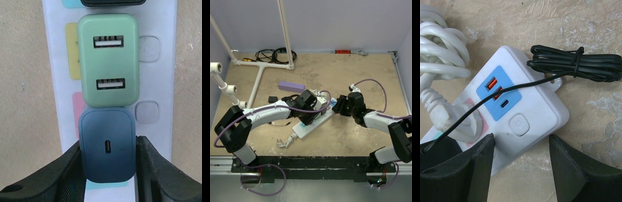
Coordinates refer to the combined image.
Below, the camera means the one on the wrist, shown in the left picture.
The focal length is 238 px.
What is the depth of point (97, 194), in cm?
17.9
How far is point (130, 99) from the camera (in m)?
0.121
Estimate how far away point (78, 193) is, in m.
0.115
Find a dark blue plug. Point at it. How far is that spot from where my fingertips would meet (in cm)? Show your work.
Where the fingertips would meet: at (114, 139), depth ≈ 14.8 cm
Dark blue plug: at (107, 156), depth ≈ 12.7 cm
Forward = object depth − fingertip depth = 12.7 − 14.8 = -2.1 cm
Right of the fingertips ≈ -0.3 cm
Down from the fingertips ≈ 0.6 cm
Straight-line distance = √(forward² + right² + down²) = √((-2.1)² + (-0.3)² + 0.6²) = 2.2 cm
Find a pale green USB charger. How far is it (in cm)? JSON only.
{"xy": [107, 61], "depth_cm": 11.2}
